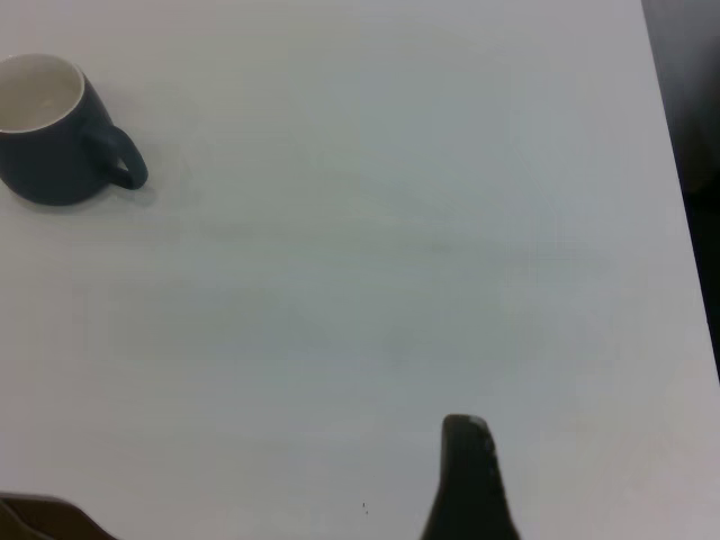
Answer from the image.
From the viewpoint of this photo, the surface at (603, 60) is 64.6 centimeters away.
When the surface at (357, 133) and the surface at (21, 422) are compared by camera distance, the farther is the surface at (357, 133).
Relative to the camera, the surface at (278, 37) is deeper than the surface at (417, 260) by 11.5 centimeters.
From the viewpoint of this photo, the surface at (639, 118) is 61.2 centimeters away.
